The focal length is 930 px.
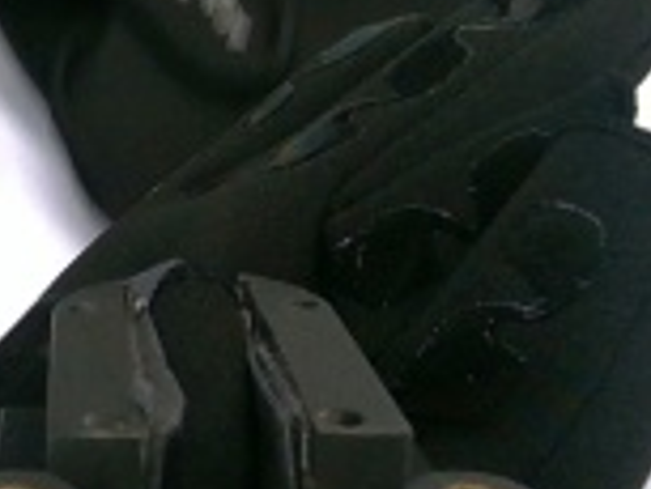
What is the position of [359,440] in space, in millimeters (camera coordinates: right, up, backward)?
(2, -16, -75)

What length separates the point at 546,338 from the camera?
122mm

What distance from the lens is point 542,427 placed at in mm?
113

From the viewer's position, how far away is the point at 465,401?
0.116 m

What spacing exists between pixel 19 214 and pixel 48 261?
0.014 m

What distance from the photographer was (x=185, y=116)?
195 millimetres

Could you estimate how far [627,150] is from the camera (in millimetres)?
148

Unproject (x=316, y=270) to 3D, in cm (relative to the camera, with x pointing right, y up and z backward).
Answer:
(-0.2, -0.4, -13.7)

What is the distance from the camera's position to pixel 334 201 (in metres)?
0.142

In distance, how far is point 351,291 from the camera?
135 millimetres

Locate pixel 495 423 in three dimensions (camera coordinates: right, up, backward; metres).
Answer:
(0.019, -0.021, -0.114)

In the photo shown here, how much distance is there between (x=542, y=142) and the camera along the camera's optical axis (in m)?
0.151

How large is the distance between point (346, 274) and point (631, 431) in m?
0.041

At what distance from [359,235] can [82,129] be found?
0.083 m

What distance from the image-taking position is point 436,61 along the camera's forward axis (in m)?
0.172
